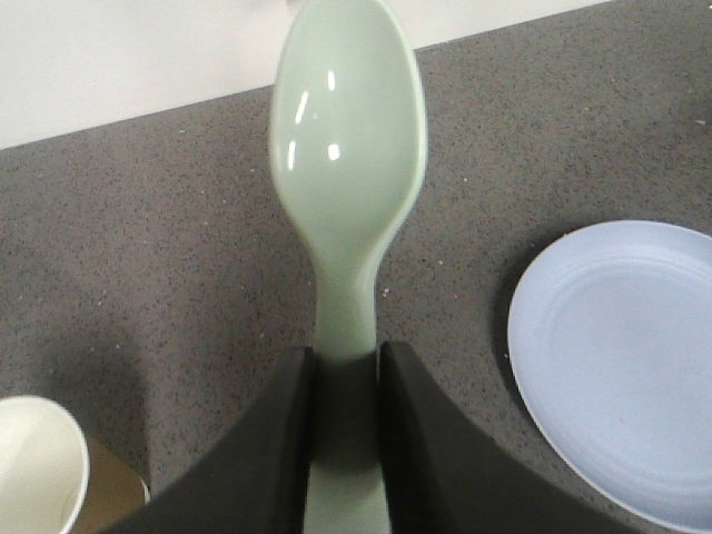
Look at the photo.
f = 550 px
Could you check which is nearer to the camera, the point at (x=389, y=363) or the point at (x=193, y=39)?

point at (x=389, y=363)

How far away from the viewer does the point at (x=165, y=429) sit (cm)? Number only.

40.2

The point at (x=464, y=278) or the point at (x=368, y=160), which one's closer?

point at (x=368, y=160)

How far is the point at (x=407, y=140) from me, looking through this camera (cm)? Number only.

13.8

